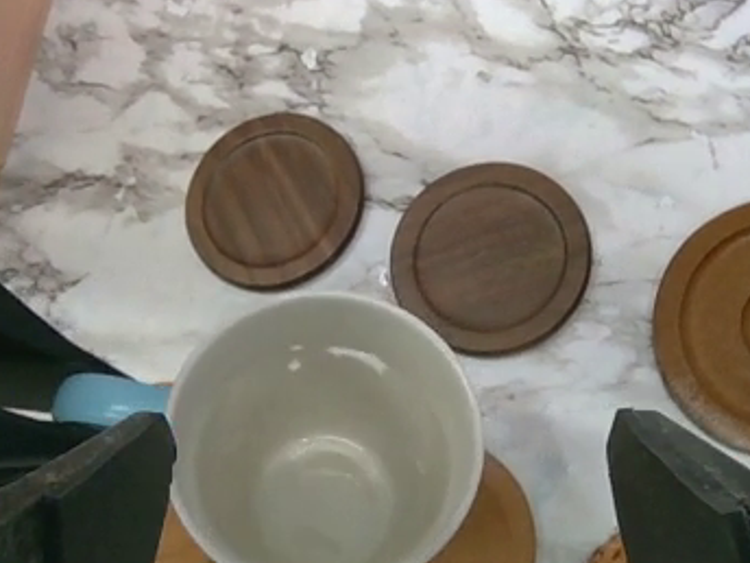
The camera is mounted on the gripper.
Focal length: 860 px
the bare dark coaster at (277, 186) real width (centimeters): 9
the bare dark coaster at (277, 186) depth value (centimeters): 41
